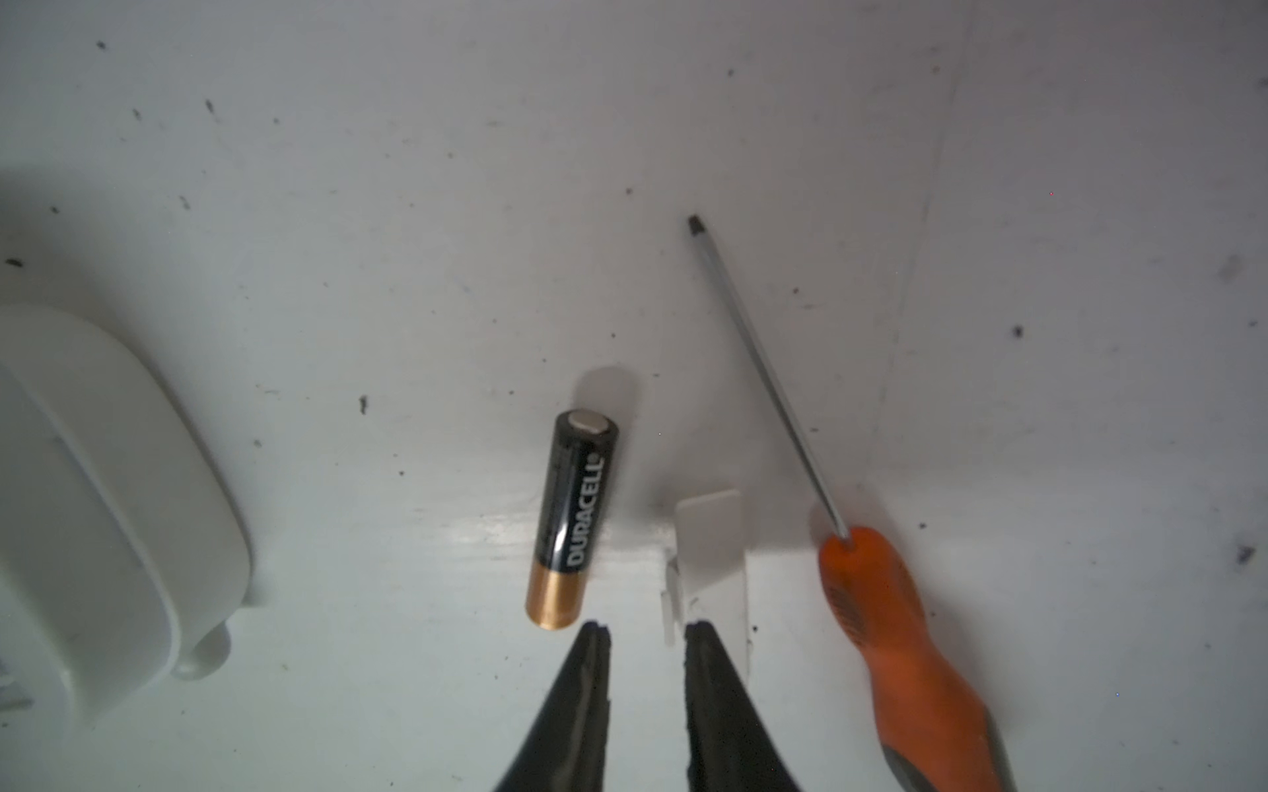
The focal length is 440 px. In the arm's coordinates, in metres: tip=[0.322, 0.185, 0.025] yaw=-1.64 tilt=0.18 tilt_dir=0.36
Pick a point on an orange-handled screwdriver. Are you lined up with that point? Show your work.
Orange-handled screwdriver: at (891, 616)
Where the gripper would land: (647, 569)
Error right in the picture: about 0.054 m
Error up in the picture: about 0.007 m, after correcting for the viewing angle (in raw pixels, the point is below the landing spot)
Picture right, in the arm's axes = (cos(yaw), sin(yaw)) = (cos(-1.64), sin(-1.64)) = (-0.069, -0.998)
Picture up, in the arm's axes = (-sin(yaw), cos(yaw)) = (0.998, -0.069)
Move = error right * picture right + error up * picture up = 0.054 * (-0.069, -0.998) + 0.007 * (0.998, -0.069) = (0.003, -0.054) m
Target = tip + move = (0.322, 0.185) + (0.003, -0.054) = (0.325, 0.131) m
Length of the move = sqrt(0.003^2 + (-0.054)^2) = 0.054 m
Lined up (within 0.02 m)? 0.054 >= 0.02, so no
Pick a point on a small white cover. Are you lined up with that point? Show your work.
Small white cover: at (714, 556)
Where the gripper would land: (647, 569)
Error right in the picture: about 0.018 m
Error up in the picture: about 0.005 m
Picture right, in the arm's axes = (cos(yaw), sin(yaw)) = (cos(-1.64), sin(-1.64)) = (-0.069, -0.998)
Picture up, in the arm's axes = (-sin(yaw), cos(yaw)) = (0.998, -0.069)
Move = error right * picture right + error up * picture up = 0.018 * (-0.069, -0.998) + 0.005 * (0.998, -0.069) = (0.004, -0.018) m
Target = tip + move = (0.322, 0.185) + (0.004, -0.018) = (0.326, 0.167) m
Length of the move = sqrt(0.004^2 + (-0.018)^2) = 0.018 m
Lined up (within 0.02 m)? 0.018 < 0.02, so yes
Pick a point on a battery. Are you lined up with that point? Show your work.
Battery: at (570, 521)
Where the gripper would land: (647, 569)
Error right in the picture: about -0.016 m
Error up in the picture: about 0.023 m
Picture right, in the arm's axes = (cos(yaw), sin(yaw)) = (cos(-1.64), sin(-1.64)) = (-0.069, -0.998)
Picture up, in the arm's axes = (-sin(yaw), cos(yaw)) = (0.998, -0.069)
Move = error right * picture right + error up * picture up = -0.016 * (-0.069, -0.998) + 0.023 * (0.998, -0.069) = (0.024, 0.014) m
Target = tip + move = (0.322, 0.185) + (0.024, 0.014) = (0.346, 0.199) m
Length of the move = sqrt(0.024^2 + 0.014^2) = 0.028 m
Lined up (within 0.02 m)? 0.028 >= 0.02, so no
